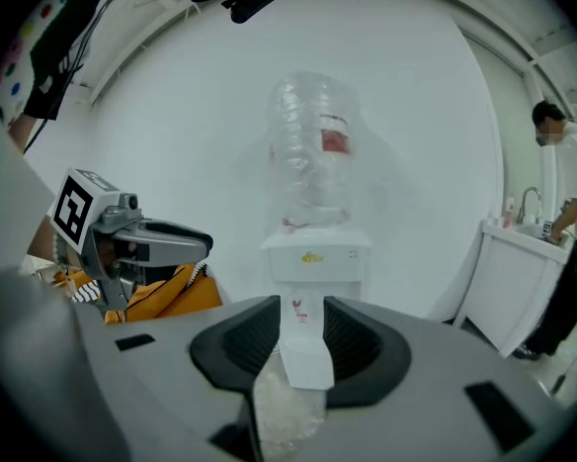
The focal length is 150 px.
<question>Please report the distance between the lens and the spot at 424,167. (Unit: centimetres) Answer in JSON.</question>
<answer>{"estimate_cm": 48.5}</answer>
<question>Find the depth of the spot at 402,224. (Unit: centimetres) Answer in JSON.</question>
<answer>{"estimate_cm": 57.0}</answer>
<question>Estimate how far from the lens the spot at 421,161 is. (Unit: centimetres) Answer in JSON.</question>
<answer>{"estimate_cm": 48.2}</answer>
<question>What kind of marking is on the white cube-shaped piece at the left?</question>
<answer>It has a black, blocky square marker pattern on a white background.</answer>
<question>how far away is the point near 312,262 from the camera in this shot
(Unit: centimetres) Answer in JSON.</question>
<answer>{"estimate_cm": 37.1}</answer>
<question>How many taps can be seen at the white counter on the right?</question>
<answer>One tap.</answer>
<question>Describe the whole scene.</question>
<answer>A gripper with black jaws points across a grey surface toward a white object with clear, shiny plastic above it, in front of a white wall. Another gripper with a patterned cube is at the left, near some orange-yellow fabric. At the right, a person stands beside a white counter with a tap.</answer>
